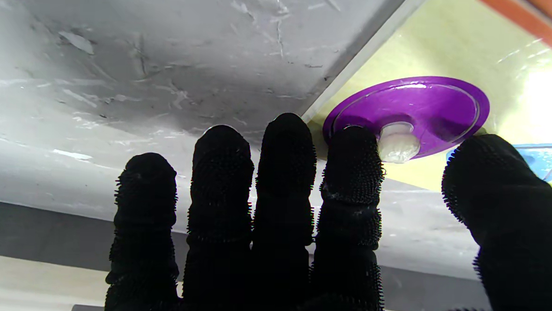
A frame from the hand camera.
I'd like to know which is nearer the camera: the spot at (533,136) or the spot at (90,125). spot at (533,136)
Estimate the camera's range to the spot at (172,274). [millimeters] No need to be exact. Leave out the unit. 91
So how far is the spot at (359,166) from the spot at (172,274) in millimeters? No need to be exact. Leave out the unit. 76
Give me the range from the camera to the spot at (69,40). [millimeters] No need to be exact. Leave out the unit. 73
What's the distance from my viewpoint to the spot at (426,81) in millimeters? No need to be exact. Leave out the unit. 71
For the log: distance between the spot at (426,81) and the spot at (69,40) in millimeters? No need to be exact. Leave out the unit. 102
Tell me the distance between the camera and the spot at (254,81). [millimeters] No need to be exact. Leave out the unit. 81
